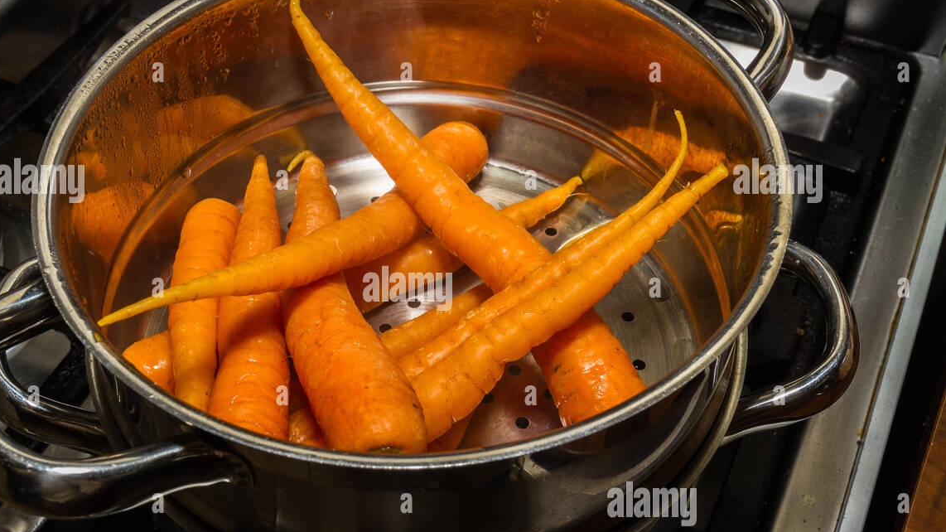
how far is it the carrot at <430, 181> to point <456, 518>
Roughly is fine.
Answer: ~146 mm
How far back from the lens is the carrot at <430, 181>? Roughly is fine.
Answer: ~466 mm
Is point <146, 46> located more distant from the camera compared to point <456, 518>? True or false?
Answer: true
Give the depth of point <833, 198> relative to the camera. Roughly is fine.
Answer: ~531 mm
